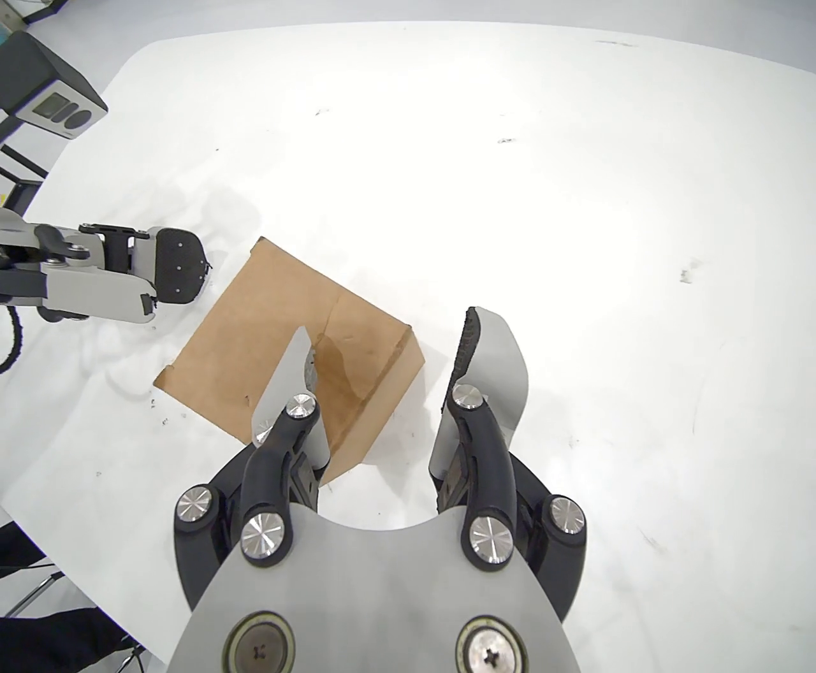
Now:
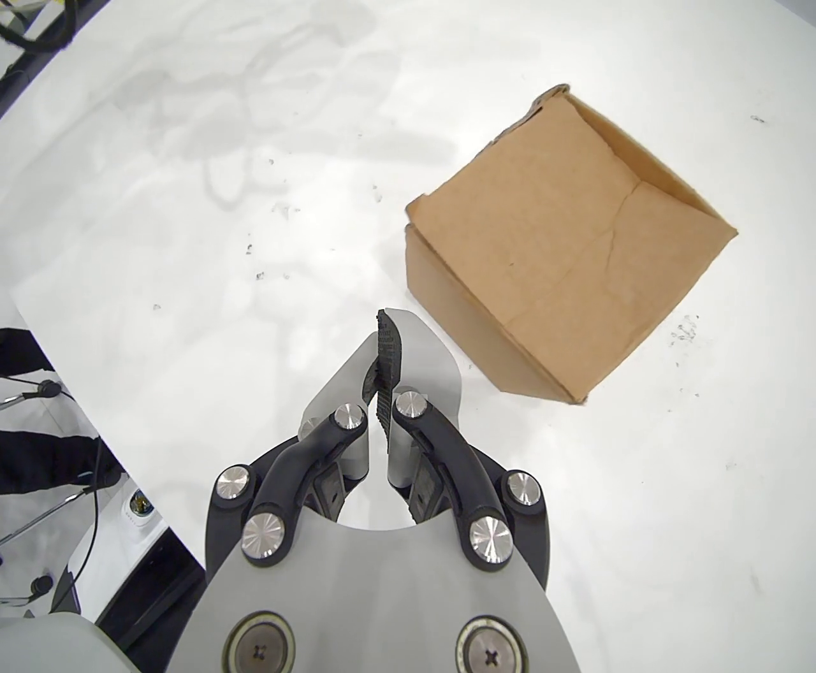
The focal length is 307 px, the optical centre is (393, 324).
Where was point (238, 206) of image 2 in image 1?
[135, 374]
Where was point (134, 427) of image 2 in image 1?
[104, 580]
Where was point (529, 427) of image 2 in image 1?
[391, 474]
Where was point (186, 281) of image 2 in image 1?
[111, 448]
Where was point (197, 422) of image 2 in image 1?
[145, 562]
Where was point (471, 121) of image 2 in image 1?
[286, 243]
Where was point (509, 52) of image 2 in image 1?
[302, 177]
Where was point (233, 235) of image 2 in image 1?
[136, 398]
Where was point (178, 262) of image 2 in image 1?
[103, 435]
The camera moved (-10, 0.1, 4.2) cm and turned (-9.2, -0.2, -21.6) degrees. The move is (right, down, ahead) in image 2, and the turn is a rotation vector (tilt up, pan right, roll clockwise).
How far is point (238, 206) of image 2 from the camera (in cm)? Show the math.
Same point in image 1: (135, 374)
Lens distortion: small
Without the rotation = (135, 374) rotated by (9.2, 0.2, 21.6) degrees = (143, 227)
Disparity in x = 143 - 238 = -95 px
Pixels from centre = 143 - 393 = -250 px
Depth = (focal length * move right - pixels from centre * move ahead) / disparity = (307 * (-10) - (-250) * 4.2) / (-95) = (-3070 - (-1050)) / (-95) = -2020 / (-95) = 21.3 cm
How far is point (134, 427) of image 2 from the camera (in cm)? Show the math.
Same point in image 1: (104, 580)
Lens distortion: too large to triangulate
Depth by eye: about 18.5 cm
